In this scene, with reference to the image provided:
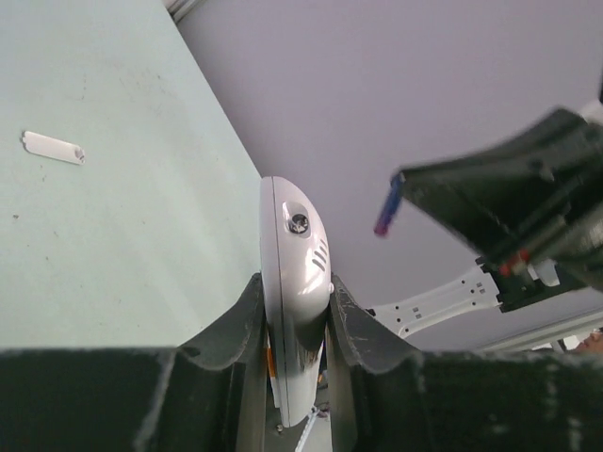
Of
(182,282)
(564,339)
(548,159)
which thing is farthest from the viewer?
(564,339)

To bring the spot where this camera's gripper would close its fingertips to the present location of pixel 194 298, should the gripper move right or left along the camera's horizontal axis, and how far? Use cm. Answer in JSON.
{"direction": "left", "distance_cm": 14.3}

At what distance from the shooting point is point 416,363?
4.2cm

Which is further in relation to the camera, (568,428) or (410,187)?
(410,187)

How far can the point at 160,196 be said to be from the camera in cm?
51.6

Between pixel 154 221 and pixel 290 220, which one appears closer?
pixel 290 220

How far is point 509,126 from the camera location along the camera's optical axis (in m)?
0.704

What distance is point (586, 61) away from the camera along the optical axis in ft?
2.097

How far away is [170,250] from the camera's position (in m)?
0.485

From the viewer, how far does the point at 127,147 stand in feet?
1.652

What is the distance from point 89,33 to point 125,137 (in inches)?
7.23

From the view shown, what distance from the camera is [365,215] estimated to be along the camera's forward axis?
0.841 meters

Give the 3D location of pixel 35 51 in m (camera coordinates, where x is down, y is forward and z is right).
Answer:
(-0.216, 0.443, -0.327)

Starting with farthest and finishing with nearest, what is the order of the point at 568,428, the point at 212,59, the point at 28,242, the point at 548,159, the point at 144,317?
1. the point at 212,59
2. the point at 144,317
3. the point at 28,242
4. the point at 548,159
5. the point at 568,428

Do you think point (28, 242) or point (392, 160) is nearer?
point (28, 242)

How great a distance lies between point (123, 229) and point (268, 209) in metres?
0.393

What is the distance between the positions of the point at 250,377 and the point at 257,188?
2.370 ft

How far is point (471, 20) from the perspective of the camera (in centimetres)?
68.5

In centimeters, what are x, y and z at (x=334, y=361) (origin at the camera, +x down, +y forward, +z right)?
(3.8, 10.6, 0.8)

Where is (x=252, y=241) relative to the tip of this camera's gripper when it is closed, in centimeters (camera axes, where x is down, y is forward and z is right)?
(0.5, 52.2, -9.2)

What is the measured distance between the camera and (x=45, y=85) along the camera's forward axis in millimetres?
433

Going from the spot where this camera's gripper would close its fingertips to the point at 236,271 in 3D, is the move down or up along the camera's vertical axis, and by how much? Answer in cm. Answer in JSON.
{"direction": "down", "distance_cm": 5.1}

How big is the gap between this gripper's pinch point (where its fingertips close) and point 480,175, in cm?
14.0

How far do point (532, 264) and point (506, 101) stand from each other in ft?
1.900

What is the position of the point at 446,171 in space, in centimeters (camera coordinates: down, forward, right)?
(-3.5, 22.5, 8.7)

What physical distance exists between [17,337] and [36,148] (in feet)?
0.660
